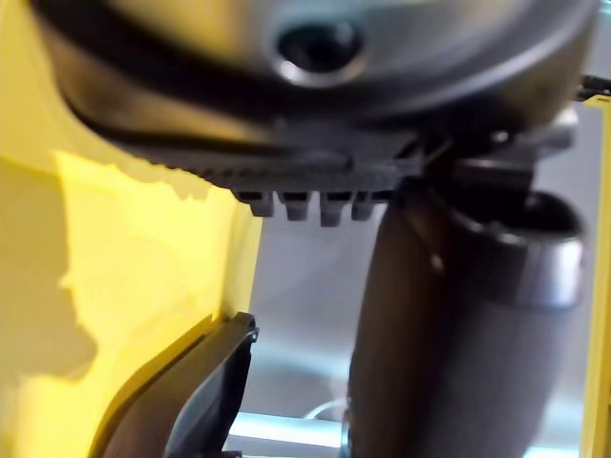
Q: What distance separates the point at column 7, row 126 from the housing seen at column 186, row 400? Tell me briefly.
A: That's roughly 14.8 cm.
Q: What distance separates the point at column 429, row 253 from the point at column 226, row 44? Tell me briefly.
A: That's roughly 4.7 cm.
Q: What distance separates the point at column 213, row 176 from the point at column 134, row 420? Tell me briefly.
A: That's roughly 14.5 cm.
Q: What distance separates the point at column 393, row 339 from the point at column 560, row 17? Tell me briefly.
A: That's roughly 6.0 cm.
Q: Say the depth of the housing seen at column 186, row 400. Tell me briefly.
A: 16.2 cm from the camera.
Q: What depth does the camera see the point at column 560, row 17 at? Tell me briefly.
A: Close to 4.0 cm.
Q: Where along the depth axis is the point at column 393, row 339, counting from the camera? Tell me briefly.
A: Somewhere near 6.2 cm.
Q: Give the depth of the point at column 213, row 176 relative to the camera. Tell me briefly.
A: I'd estimate 7.1 cm.
